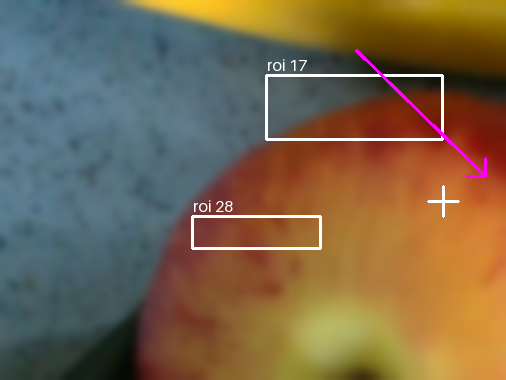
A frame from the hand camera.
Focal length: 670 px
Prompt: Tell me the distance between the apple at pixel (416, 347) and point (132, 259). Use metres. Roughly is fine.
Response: Around 0.09 m, point to point.

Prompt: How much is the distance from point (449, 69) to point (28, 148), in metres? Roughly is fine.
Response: 0.10 m

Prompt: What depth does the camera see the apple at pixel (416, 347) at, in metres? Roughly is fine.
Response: It's 0.06 m away.

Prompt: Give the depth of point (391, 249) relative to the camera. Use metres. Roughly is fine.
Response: About 0.07 m from the camera.

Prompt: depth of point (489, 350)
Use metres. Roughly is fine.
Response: 0.06 m.

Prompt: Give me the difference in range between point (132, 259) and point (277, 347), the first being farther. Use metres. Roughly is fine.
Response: It's 0.08 m farther away.

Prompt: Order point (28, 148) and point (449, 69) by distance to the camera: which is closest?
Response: Point (449, 69).

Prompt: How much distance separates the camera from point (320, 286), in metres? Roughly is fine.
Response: Somewhere near 0.07 m.

